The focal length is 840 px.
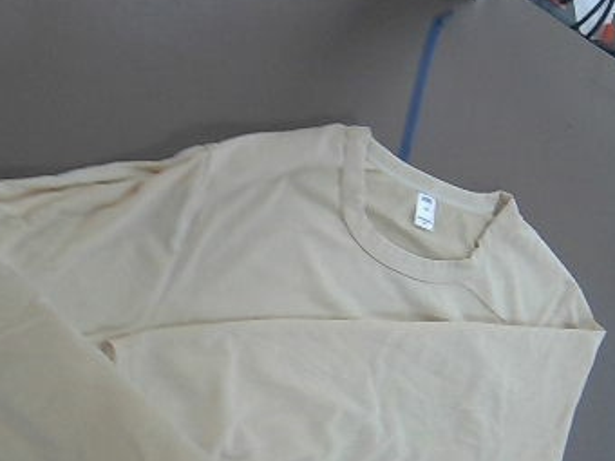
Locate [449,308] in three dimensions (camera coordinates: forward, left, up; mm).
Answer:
(664, -110, -61)

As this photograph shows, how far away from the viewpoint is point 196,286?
0.519 metres

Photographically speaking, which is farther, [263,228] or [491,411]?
[491,411]

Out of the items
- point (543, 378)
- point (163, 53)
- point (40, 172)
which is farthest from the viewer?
point (543, 378)

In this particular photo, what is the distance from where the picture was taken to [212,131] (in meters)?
0.529

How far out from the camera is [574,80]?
30.02 inches

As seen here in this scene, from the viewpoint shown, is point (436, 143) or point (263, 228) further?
point (436, 143)

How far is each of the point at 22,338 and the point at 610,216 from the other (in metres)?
0.659

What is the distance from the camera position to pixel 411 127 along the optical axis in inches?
25.12

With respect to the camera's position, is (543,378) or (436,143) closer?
(436,143)

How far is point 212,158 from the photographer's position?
52.4 cm

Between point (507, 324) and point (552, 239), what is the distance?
0.093 meters

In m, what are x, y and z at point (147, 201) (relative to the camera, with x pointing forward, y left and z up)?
(0.497, 0.095, 0.017)

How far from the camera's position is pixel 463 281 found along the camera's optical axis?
0.674 m

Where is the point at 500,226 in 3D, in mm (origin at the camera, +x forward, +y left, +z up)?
(699, -154, 2)

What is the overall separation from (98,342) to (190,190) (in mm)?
109

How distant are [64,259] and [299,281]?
0.170 m

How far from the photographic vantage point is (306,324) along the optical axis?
0.574 meters

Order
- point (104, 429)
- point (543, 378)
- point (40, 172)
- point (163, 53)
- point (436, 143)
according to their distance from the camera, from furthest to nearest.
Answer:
point (543, 378), point (436, 143), point (163, 53), point (40, 172), point (104, 429)

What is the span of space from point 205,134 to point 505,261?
0.301 m

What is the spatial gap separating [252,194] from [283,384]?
0.424 feet

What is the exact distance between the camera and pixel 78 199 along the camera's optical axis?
1.535 feet

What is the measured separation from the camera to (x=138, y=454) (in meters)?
0.216
